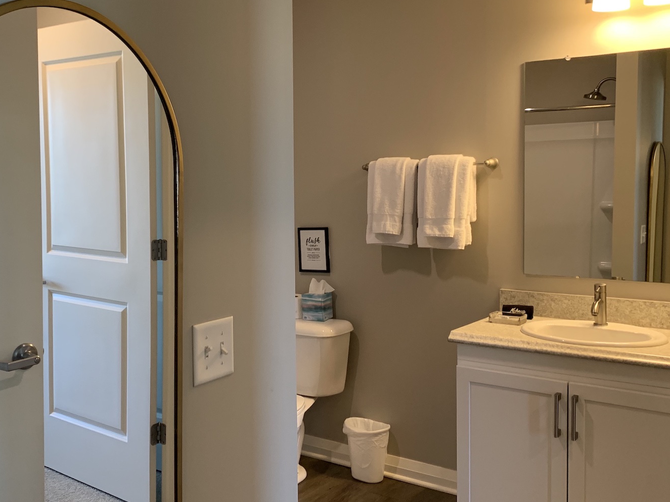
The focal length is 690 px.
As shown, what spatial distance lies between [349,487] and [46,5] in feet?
9.57

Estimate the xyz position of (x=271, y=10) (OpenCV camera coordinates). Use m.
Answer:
(-0.13, -0.48, 1.34)

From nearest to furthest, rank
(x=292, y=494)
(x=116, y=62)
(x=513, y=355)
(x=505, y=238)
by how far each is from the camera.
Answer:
(x=116, y=62)
(x=292, y=494)
(x=513, y=355)
(x=505, y=238)

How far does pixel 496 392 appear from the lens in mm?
2664

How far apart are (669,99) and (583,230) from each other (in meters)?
0.59

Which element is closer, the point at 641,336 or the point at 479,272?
the point at 641,336

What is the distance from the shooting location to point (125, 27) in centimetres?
102

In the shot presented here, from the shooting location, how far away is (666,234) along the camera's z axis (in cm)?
278

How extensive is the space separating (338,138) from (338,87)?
26 centimetres

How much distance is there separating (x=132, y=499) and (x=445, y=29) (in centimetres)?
263

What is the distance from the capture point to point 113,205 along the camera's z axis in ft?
3.41

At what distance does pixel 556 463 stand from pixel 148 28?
214cm

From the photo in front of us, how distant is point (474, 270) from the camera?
3.20 metres

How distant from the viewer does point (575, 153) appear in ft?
9.57

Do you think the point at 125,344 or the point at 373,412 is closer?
the point at 125,344

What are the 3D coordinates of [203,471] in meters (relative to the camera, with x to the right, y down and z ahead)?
(-0.24, 0.39, 1.25)

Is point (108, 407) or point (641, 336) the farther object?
point (641, 336)

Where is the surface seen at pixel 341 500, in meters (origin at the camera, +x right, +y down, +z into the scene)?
(0.02, 1.13, 3.21)

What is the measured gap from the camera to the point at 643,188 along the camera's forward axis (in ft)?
9.18

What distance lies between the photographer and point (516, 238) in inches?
122

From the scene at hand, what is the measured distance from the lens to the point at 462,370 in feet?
8.95

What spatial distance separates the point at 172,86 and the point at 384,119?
7.67 feet

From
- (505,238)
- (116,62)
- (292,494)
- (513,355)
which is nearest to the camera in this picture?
(116,62)
